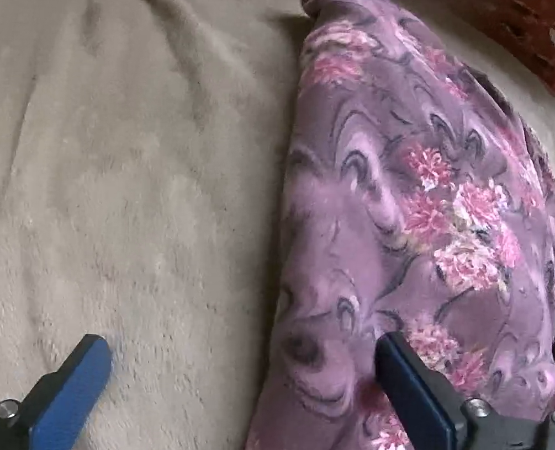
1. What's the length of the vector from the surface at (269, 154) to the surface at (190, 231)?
5.3 cm
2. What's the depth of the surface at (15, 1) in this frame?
14.1 cm
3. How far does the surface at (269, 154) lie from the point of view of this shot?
15.6 cm
